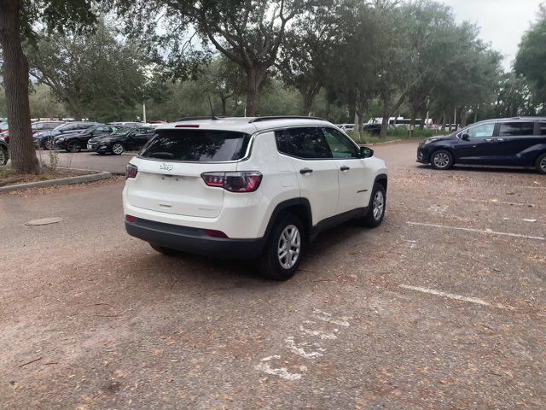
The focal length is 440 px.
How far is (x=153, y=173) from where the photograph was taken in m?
4.61

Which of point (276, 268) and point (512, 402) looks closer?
point (512, 402)

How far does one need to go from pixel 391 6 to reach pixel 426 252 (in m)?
25.1

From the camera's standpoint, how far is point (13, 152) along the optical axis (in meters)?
11.7

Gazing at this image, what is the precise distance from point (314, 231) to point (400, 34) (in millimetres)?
26560

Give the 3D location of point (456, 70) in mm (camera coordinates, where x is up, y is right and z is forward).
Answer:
(10887, 14896, 35969)

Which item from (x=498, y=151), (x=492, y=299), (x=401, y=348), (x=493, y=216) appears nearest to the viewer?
(x=401, y=348)

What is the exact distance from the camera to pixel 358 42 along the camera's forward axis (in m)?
23.0

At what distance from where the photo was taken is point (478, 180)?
12703mm

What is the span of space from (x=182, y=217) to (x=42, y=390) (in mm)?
1936

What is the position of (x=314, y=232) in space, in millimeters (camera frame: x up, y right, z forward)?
(-321, 479, 5141)

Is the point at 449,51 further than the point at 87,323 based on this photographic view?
Yes

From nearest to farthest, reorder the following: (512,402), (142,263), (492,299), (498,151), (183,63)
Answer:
(512,402)
(492,299)
(142,263)
(498,151)
(183,63)

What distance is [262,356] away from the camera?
3.29m

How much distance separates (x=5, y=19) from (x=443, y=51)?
102 ft

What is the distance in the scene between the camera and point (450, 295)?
4.42 m

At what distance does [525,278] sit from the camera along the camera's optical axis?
491 centimetres

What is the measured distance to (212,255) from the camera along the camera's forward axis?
4.29 meters

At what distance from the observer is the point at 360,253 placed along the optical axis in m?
5.76

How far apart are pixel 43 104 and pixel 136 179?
71.6m

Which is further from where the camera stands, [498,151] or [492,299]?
[498,151]

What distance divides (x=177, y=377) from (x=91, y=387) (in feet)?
1.82

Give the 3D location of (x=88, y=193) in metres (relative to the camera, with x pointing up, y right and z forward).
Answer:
(0.28, -4.41, 10.61)
